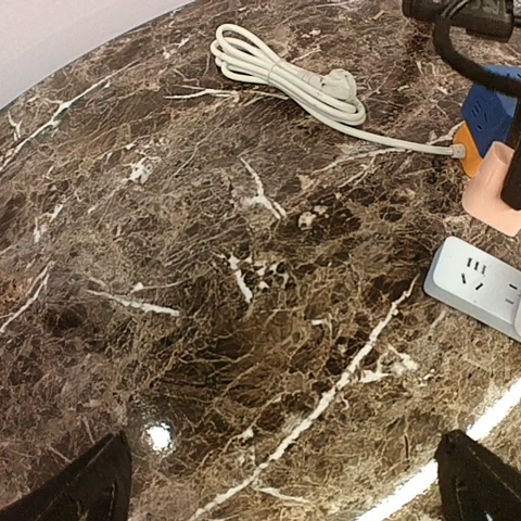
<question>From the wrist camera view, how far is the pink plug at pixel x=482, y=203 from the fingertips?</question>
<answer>180 millimeters</answer>
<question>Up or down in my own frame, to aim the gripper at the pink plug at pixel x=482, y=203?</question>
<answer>up</answer>
